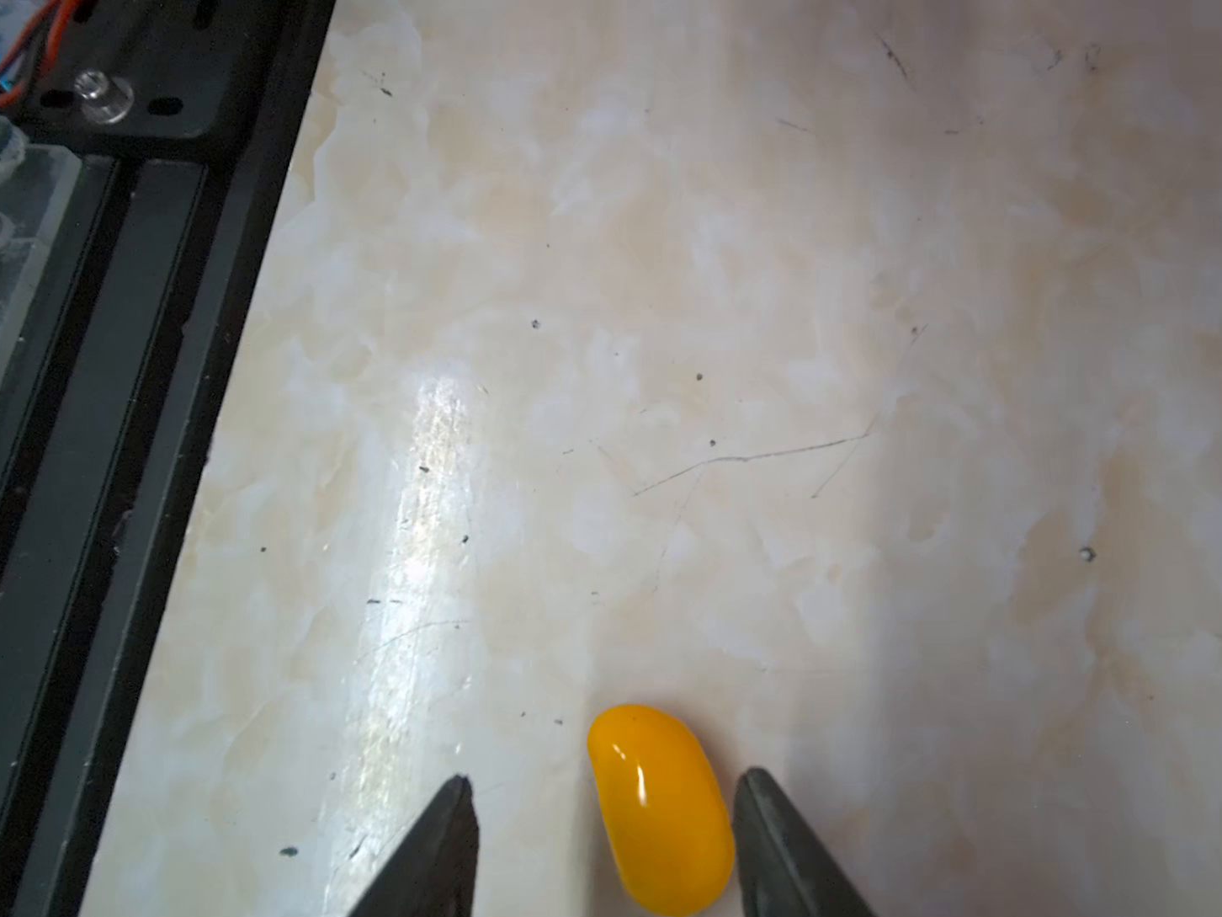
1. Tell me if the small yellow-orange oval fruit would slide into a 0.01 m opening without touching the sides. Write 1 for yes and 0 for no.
0
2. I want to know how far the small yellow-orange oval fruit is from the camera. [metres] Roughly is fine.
0.11 m
